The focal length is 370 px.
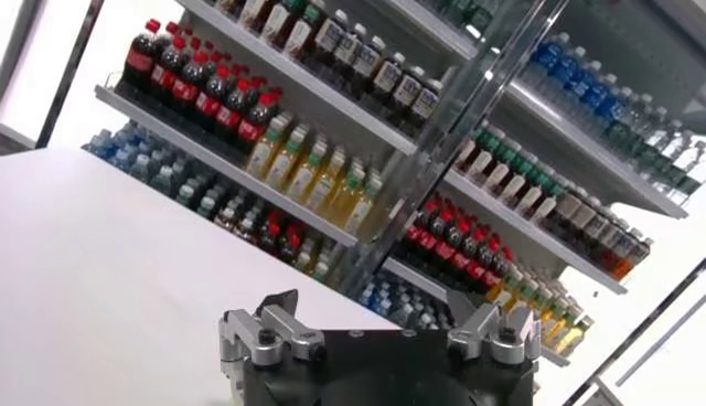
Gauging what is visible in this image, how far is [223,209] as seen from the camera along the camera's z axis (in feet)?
4.032

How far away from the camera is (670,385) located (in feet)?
7.202

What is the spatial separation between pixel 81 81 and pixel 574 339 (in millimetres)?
2303

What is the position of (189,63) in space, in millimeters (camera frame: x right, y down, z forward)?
(-482, -427, 1063)

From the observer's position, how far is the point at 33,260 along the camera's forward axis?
1.211 feet

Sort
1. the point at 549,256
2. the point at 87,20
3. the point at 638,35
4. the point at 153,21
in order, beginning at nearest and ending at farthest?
the point at 87,20 < the point at 153,21 < the point at 638,35 < the point at 549,256

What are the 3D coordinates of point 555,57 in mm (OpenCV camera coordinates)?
(643, -479, 1148)

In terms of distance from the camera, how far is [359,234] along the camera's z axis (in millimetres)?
1210

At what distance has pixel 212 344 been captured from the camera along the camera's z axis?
411 millimetres

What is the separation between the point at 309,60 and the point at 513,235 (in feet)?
3.788

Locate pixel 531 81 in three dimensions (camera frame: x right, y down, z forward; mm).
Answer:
(579, -415, 1177)

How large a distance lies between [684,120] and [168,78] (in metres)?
1.926

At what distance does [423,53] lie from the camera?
4.386ft

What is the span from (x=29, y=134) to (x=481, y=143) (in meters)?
2.015

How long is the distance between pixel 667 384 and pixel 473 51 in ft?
8.068

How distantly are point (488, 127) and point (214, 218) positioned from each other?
95.1 cm

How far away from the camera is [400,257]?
1.275 m

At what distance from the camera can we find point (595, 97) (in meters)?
1.181

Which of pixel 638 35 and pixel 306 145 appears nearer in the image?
pixel 306 145

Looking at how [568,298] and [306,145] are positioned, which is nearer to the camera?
[306,145]

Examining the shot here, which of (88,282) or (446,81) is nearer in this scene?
(88,282)

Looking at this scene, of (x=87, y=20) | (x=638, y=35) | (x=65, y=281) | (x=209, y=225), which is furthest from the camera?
(x=638, y=35)

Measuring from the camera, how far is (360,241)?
118.9 cm
